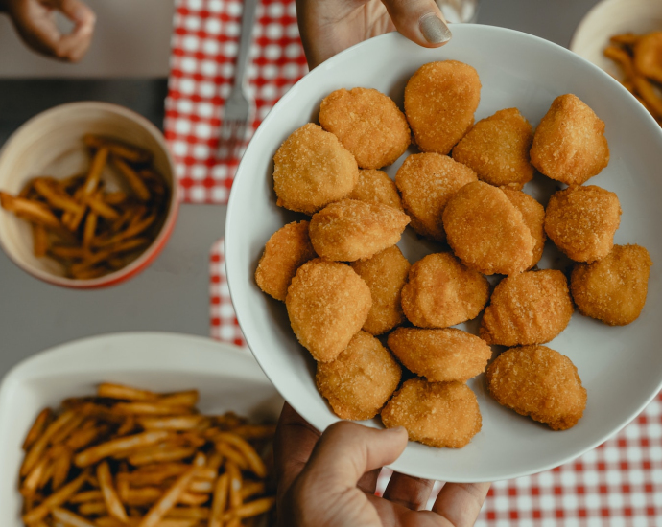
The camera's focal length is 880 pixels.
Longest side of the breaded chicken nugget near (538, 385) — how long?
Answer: I make the breaded chicken nugget near (538, 385) about 5.0 centimeters.
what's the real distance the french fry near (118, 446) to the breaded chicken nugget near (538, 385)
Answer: Estimated: 27.1 centimeters.
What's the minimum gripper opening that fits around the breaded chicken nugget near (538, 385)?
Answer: I'd say 3.5 centimeters.
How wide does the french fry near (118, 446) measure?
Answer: roughly 0.8 centimeters
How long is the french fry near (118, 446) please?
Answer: Somewhere around 6.1 centimeters.
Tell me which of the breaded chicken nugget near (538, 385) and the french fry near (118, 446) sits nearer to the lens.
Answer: The breaded chicken nugget is nearer.
